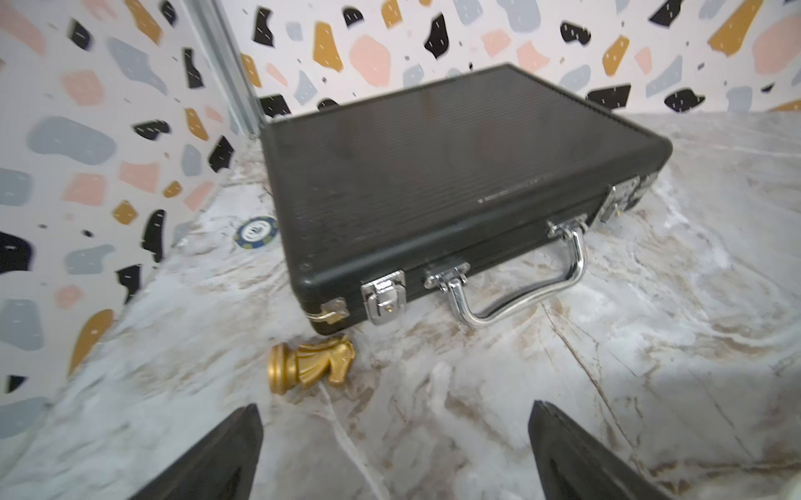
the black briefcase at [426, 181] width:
0.29m
